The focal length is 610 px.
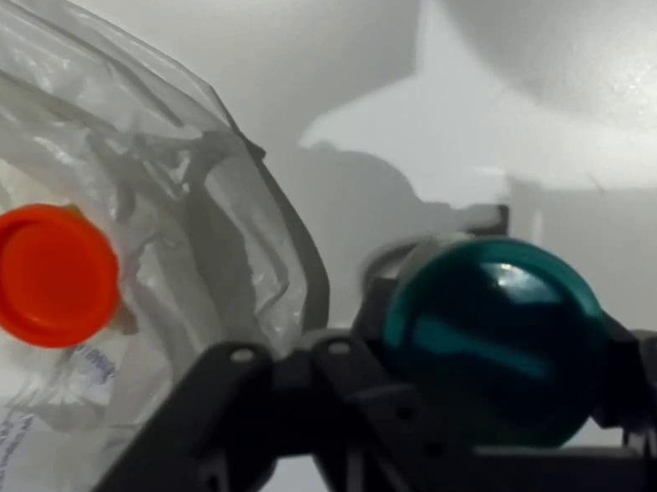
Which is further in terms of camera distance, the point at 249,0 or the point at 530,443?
the point at 249,0

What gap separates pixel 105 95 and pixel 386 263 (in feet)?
0.407

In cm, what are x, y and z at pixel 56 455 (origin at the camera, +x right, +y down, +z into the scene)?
(-10.7, 8.3, 25.0)

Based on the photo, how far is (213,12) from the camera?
0.232 m

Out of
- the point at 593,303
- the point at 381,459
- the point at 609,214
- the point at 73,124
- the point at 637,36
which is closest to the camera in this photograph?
the point at 381,459

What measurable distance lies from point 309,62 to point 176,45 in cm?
5.2

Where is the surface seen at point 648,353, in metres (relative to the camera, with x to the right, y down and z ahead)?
(0.065, 0.022, 0.122)

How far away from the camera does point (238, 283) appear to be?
23.5 cm

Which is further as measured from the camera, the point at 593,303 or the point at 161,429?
the point at 593,303

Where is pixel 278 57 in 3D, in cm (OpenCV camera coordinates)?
(-1.9, -7.2, 23.3)

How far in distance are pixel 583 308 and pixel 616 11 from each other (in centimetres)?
13.0

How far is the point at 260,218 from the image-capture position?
229 mm

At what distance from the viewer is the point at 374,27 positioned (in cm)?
22.4

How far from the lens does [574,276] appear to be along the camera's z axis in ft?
0.447

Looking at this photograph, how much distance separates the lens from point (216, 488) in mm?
107

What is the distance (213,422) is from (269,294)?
0.134 metres

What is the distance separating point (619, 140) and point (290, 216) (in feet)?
0.427

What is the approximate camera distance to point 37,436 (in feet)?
0.852

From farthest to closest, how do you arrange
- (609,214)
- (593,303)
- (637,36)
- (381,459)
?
(609,214) > (637,36) > (593,303) > (381,459)

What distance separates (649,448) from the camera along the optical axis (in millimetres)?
98

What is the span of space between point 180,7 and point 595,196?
174 millimetres

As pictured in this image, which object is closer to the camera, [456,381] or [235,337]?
[456,381]

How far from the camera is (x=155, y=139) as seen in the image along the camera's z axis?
20.3 centimetres
